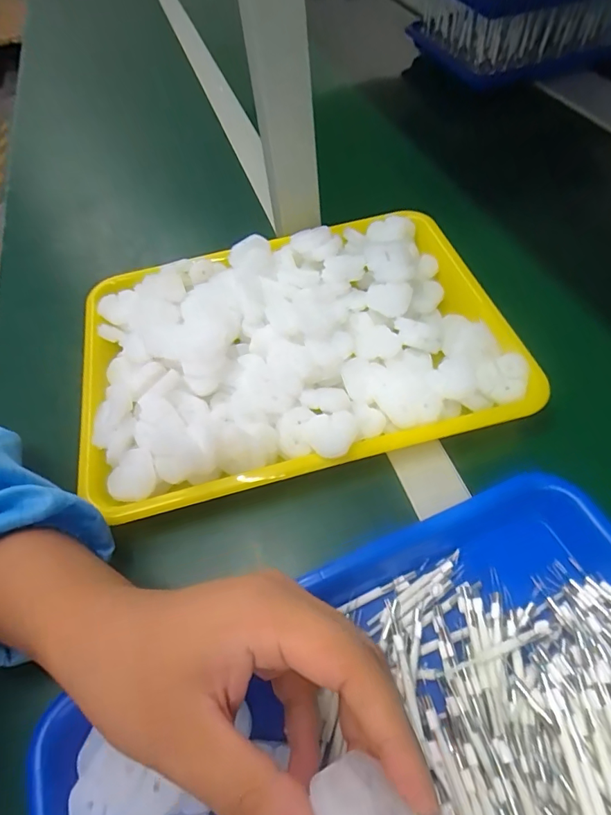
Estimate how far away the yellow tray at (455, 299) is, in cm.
36.7
